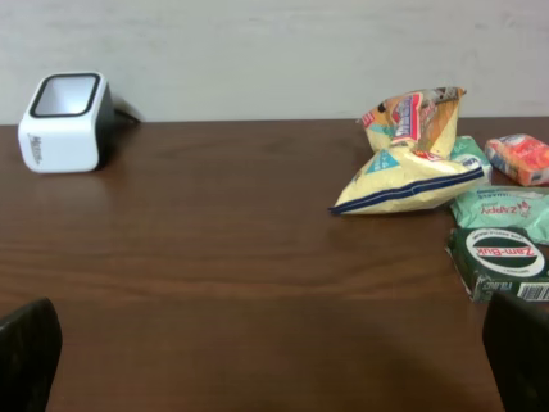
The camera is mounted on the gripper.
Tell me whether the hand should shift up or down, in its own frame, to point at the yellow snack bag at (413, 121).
down
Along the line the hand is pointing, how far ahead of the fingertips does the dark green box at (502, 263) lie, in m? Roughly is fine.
about 0.19 metres
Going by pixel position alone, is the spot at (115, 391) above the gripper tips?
no
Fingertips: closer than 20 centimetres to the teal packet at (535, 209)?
no
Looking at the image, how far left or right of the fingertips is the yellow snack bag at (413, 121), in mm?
148 millimetres right
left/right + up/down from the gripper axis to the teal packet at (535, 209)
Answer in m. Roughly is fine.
0.24 metres right, then 0.10 metres down
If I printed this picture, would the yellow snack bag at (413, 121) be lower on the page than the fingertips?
no
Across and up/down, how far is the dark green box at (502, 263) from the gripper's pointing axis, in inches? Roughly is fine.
7 inches right, then 4 inches down
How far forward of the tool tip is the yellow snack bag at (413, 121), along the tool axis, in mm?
about 340 millimetres
